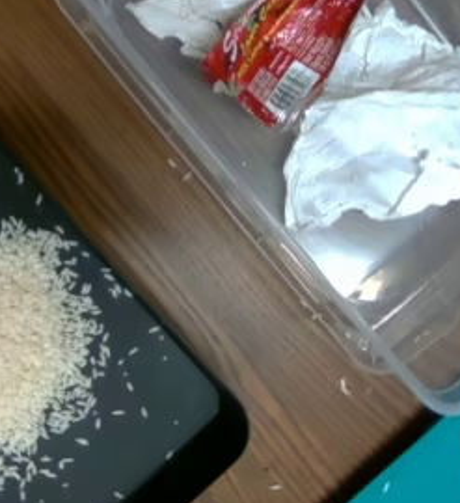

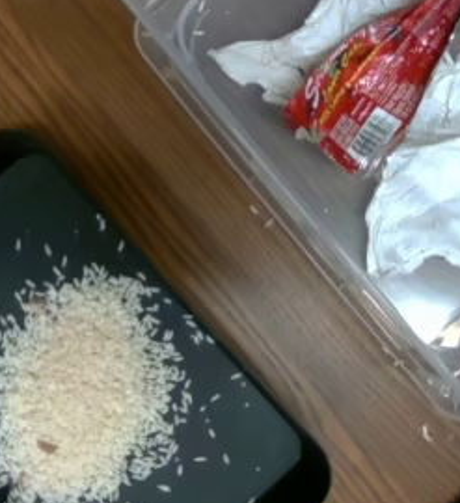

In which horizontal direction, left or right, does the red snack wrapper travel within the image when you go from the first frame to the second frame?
right

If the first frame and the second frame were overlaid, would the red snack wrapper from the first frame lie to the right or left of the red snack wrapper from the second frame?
left

